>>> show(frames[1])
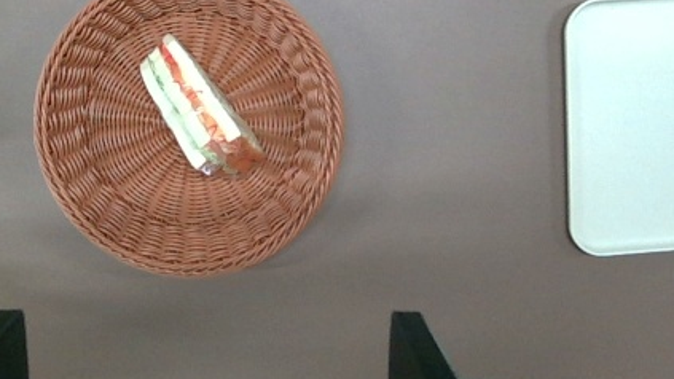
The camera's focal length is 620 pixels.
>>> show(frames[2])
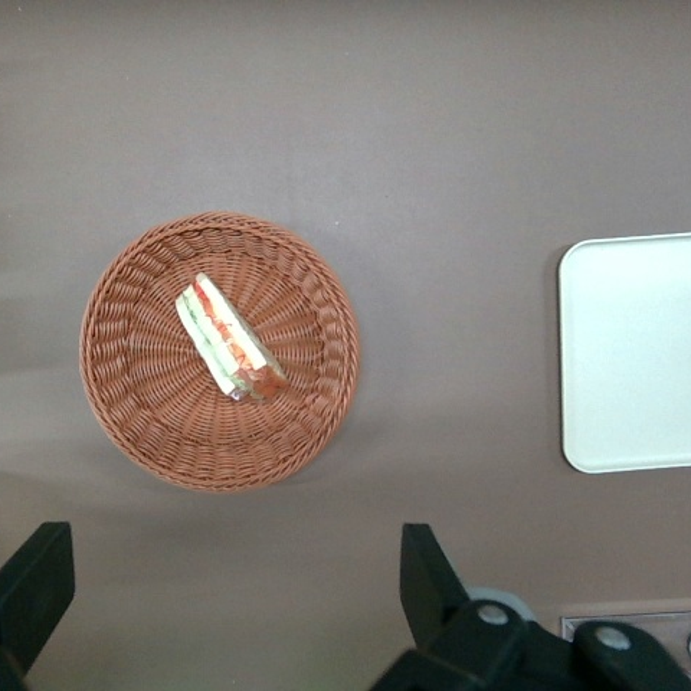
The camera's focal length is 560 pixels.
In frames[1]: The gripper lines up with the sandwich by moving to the left.
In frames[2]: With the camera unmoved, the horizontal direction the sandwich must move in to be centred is right.
